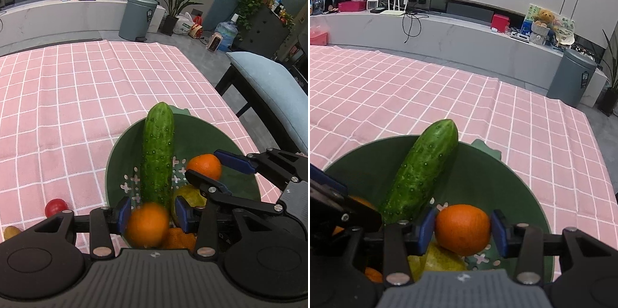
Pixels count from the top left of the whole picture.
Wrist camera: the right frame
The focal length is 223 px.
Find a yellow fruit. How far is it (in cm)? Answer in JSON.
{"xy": [437, 260], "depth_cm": 14.0}
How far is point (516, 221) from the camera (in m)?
0.19
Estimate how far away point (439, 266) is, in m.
0.14
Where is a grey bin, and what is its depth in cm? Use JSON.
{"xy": [572, 76], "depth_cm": 126.0}
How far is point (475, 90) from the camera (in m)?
0.46
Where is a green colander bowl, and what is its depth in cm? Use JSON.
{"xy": [497, 175], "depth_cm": 20.6}
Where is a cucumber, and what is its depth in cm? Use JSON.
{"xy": [419, 169], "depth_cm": 17.4}
